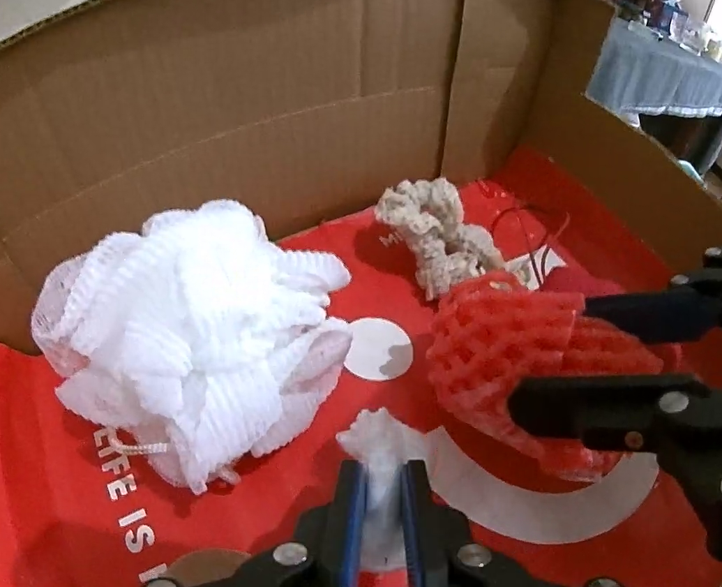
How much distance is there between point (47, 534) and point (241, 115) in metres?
0.18

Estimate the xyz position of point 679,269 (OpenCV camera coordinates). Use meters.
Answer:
(0.164, -0.020, 0.178)

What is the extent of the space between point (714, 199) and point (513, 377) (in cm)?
14.4

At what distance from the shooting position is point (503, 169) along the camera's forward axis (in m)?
0.26

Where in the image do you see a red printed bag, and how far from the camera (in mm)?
(34,544), 103 mm

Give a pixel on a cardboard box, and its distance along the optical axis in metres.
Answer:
(243, 77), 0.144 metres

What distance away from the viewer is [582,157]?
8.40 inches

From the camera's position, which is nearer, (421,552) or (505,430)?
(421,552)

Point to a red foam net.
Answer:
(487, 342)

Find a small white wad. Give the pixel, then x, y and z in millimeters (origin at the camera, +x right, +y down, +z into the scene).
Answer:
[379, 440], at (6, 44, 124)

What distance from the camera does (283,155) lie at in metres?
0.18

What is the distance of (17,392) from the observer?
0.469 ft

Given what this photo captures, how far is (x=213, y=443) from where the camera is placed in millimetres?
104

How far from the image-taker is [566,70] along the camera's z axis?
197 mm

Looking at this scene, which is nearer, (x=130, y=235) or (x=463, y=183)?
(x=130, y=235)

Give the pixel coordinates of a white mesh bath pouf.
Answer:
(194, 335)

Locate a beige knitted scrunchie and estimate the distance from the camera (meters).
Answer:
[446, 230], 0.191 meters

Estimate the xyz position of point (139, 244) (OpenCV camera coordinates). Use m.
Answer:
(-0.065, -0.017, 0.115)

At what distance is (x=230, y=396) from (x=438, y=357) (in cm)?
7.0

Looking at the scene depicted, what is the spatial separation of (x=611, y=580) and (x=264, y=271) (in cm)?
11.9

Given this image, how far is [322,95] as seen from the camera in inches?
6.57

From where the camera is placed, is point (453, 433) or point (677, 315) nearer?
point (677, 315)

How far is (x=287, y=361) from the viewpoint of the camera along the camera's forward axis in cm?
12.6
